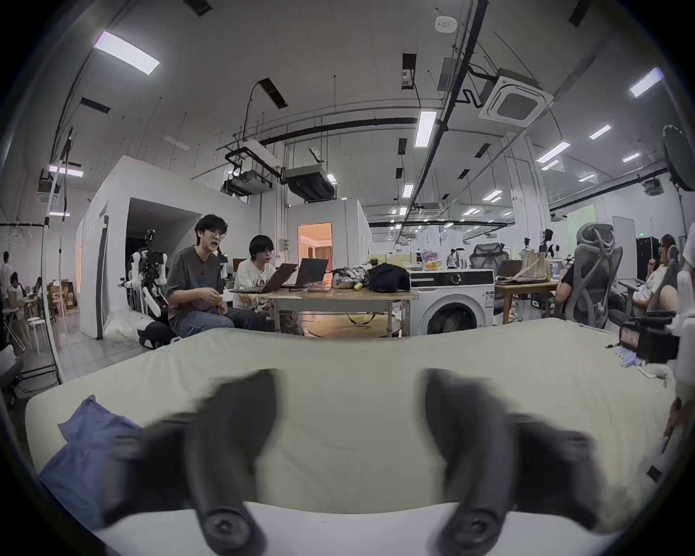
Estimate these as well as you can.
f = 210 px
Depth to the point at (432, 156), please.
4.297 m, roughly.

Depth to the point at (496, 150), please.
5.231 m, roughly.

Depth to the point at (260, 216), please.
5.798 m, roughly.

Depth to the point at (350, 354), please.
0.712 m, roughly.

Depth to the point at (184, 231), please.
3.914 m, roughly.

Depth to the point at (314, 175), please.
4.806 m, roughly.

